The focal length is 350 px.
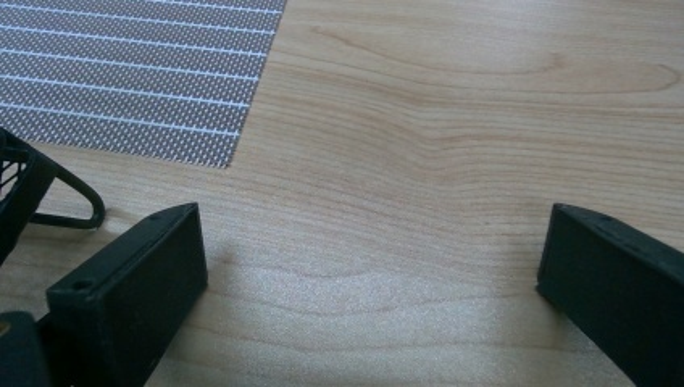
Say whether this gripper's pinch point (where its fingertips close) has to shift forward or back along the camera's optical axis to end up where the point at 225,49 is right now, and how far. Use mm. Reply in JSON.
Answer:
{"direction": "forward", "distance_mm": 25}

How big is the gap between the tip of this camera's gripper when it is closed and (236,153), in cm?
4.8

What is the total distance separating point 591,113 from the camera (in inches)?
4.87

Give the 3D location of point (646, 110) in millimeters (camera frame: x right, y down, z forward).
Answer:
(109, -30, 125)

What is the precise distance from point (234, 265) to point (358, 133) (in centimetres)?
5.8

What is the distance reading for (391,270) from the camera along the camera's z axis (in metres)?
0.10

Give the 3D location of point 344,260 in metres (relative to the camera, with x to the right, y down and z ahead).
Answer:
(0.001, 0.019, 0.100)

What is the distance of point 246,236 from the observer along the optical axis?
0.338 ft

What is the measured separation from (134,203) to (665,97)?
0.613 ft

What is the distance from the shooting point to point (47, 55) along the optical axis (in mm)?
135

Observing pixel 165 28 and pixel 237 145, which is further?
pixel 165 28

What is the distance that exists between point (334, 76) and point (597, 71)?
100 millimetres

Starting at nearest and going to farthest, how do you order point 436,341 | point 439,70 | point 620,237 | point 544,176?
point 620,237 < point 436,341 < point 544,176 < point 439,70

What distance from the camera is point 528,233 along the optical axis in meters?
0.10

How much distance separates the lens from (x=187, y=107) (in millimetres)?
124

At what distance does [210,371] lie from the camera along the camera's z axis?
8.7 cm

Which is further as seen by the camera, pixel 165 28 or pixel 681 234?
pixel 165 28

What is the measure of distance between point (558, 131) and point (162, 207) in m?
0.13

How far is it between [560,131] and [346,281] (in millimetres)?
90

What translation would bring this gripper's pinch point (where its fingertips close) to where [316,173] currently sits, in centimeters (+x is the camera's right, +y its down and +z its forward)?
(-1.7, -1.3, 0.0)

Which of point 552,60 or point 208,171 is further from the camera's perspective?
point 552,60

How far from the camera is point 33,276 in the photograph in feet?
0.32

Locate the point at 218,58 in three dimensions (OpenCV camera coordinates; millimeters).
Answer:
(-47, -52, 135)

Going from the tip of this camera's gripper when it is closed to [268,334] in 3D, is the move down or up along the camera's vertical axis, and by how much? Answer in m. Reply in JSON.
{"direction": "down", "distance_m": 0.030}

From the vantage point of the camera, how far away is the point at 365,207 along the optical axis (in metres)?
0.11

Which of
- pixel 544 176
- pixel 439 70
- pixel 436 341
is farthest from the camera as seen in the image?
pixel 439 70

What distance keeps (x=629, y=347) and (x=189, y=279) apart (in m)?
0.09
